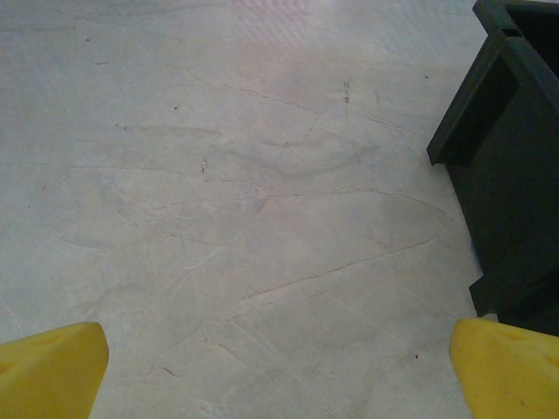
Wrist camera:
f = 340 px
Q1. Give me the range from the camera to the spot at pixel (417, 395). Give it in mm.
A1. Its depth is about 132 millimeters.

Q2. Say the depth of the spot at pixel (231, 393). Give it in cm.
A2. Its depth is about 13.0 centimeters.

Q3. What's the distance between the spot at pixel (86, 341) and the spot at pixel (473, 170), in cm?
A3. Roughly 17.9 centimeters in a straight line.

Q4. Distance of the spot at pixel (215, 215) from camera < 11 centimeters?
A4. No.

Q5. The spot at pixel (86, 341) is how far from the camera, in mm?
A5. Maybe 85 millimeters.

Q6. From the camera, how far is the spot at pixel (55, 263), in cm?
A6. Depth: 15.9 centimeters.

